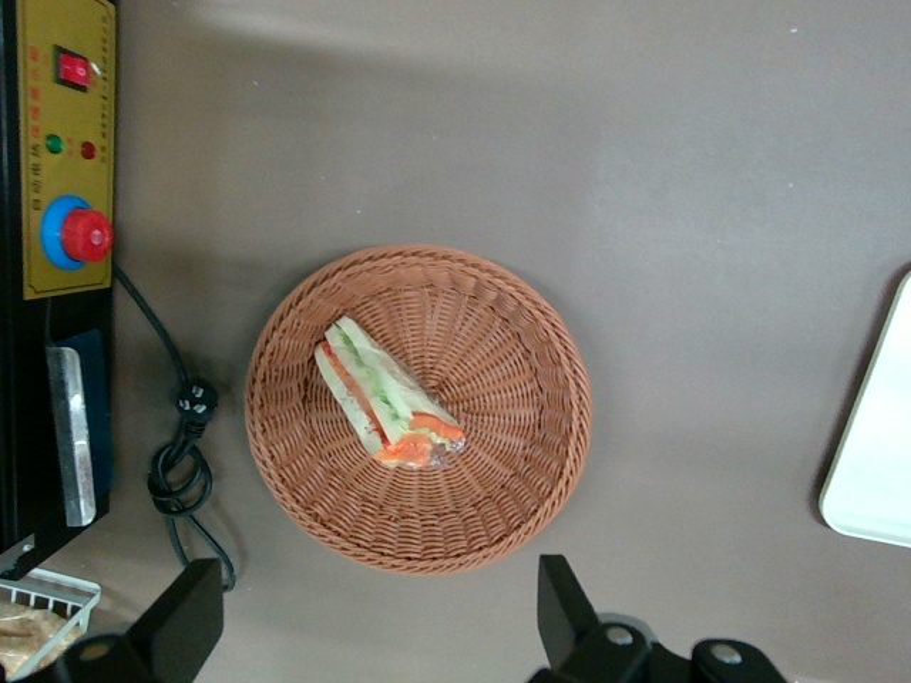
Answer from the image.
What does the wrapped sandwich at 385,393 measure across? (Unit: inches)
2.4
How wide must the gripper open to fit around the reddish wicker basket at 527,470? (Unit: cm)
29.3
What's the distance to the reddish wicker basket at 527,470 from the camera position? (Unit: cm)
49.8
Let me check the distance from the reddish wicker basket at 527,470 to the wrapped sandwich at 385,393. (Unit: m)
0.155
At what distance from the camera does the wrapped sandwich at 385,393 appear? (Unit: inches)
17.1
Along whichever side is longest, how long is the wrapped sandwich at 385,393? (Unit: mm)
147
